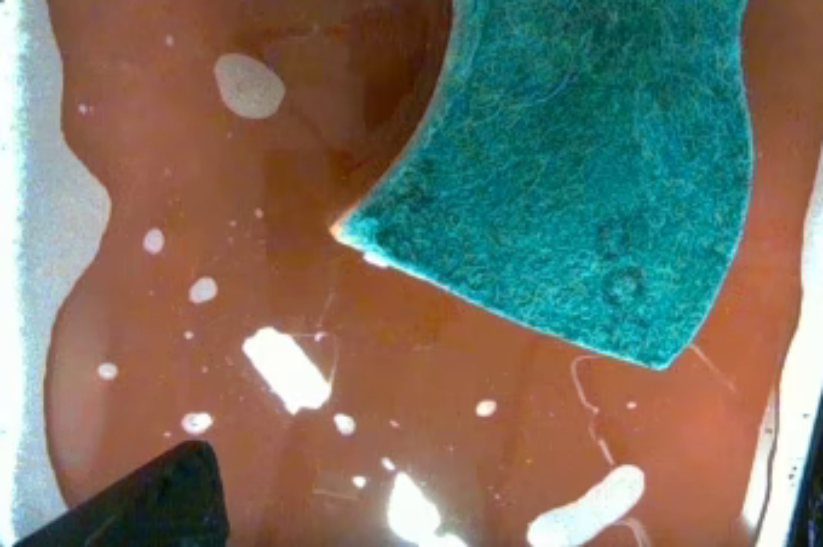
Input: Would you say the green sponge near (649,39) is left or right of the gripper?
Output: right
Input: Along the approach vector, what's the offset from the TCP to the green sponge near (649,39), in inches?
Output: 2.3
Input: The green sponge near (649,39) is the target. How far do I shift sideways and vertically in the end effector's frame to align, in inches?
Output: 0.9 to the right and 1.6 up
